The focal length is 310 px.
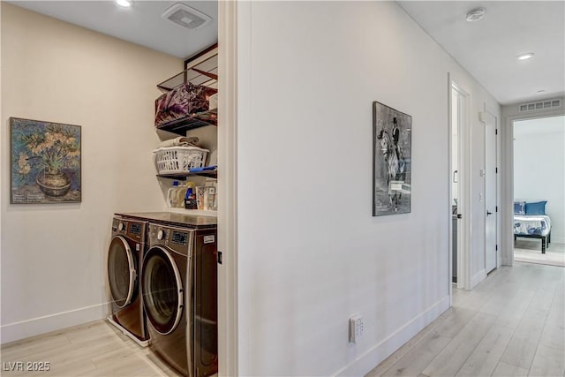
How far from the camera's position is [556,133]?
7.15 metres

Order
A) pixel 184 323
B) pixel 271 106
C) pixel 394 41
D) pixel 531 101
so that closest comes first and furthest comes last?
pixel 271 106, pixel 184 323, pixel 394 41, pixel 531 101

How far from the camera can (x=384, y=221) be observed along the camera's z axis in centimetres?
216

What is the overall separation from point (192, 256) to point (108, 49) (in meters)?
2.21

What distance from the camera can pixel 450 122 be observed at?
312cm

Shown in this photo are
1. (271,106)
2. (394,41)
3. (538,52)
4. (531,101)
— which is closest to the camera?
(271,106)

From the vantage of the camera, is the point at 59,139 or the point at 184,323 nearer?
the point at 184,323

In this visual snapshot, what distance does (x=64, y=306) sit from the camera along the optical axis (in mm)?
2559

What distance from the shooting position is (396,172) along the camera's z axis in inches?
89.9

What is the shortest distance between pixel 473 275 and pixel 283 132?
3.56 metres

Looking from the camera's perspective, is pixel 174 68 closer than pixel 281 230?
No

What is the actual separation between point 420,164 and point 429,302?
47.5 inches

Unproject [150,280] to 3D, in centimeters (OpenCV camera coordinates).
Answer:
(-91, 63, 214)

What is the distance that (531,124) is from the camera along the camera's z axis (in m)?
6.46

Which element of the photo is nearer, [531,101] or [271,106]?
[271,106]

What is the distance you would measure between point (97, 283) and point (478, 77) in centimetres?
471

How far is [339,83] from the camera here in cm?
181

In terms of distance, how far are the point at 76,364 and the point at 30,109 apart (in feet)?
6.25

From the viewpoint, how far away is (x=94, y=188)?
2.73 m

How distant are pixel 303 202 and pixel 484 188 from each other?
12.1ft

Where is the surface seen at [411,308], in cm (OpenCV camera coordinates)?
(102, 95, 246)

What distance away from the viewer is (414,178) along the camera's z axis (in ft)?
8.34

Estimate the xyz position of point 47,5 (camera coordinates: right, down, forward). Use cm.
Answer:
(-177, -138, 235)
